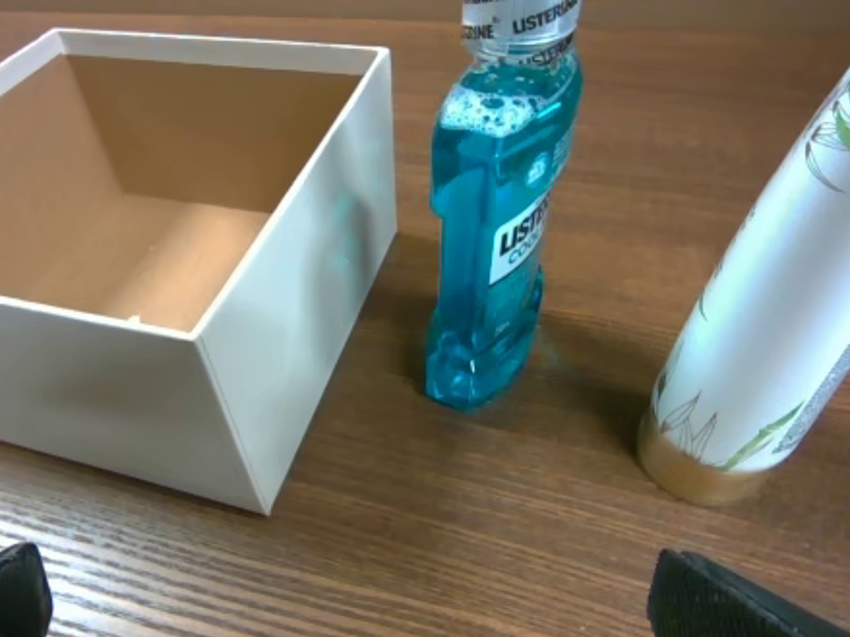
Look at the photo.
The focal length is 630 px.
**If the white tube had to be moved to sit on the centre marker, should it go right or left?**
left

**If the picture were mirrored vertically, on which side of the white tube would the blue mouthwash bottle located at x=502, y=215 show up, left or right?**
left

